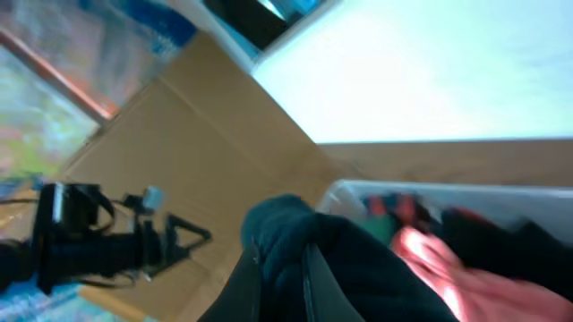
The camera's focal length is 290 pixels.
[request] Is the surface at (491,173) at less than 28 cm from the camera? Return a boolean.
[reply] false
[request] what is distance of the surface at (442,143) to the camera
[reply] 64.0 cm
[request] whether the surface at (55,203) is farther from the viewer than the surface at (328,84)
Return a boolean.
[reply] false
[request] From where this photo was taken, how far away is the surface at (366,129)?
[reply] 82.5 cm
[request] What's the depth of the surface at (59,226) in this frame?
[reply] 37.2 cm
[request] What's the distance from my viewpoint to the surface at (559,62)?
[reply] 37.4 cm
